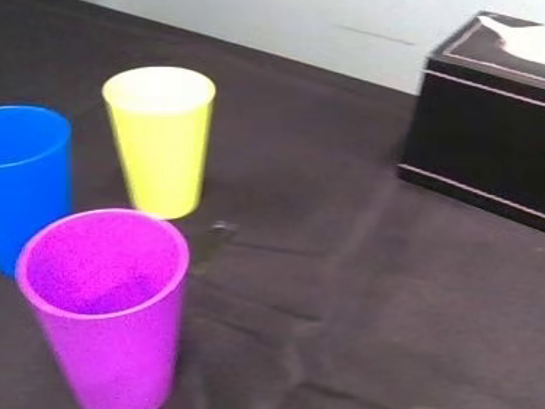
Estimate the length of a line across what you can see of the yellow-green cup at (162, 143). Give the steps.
True size ≈ 5.6 cm
Edge pixels: (115, 143), (208, 143)
Size in pixels = 208 - 115 = 93 px
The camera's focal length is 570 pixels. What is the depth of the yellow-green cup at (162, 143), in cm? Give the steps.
Distance from the camera = focal length * true size / size in pixels = 570 * 5.6 / 93 = 34.3 cm
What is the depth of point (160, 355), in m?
0.237
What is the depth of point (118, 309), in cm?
28.3
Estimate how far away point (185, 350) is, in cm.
29.4
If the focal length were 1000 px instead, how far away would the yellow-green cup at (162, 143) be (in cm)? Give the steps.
Distance from the camera = focal length * true size / size in pixels = 1000 * 5.6 / 93 = 60.2 cm
